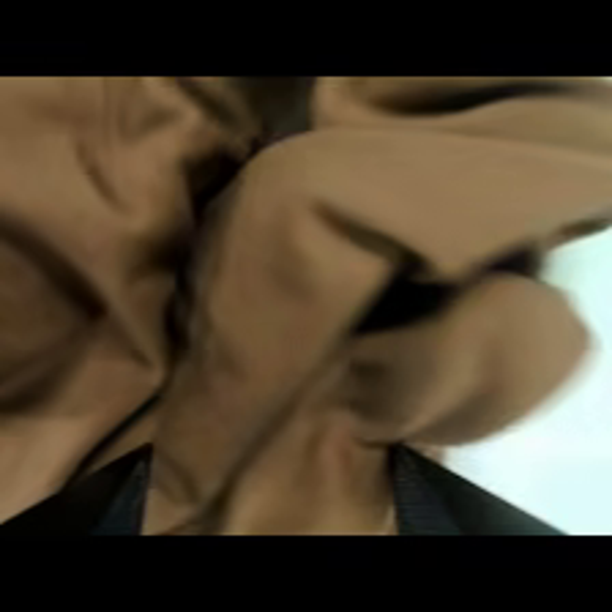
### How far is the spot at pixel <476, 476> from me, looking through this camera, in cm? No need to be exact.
Close to 21cm.

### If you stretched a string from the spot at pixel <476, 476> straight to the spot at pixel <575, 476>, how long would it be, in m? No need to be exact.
0.03m or so.

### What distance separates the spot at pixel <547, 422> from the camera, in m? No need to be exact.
0.20m from the camera.

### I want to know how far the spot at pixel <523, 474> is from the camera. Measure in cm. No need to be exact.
Close to 21cm.

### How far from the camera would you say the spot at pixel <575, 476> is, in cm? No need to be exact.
It's 20cm away.

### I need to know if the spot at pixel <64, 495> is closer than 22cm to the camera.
Yes

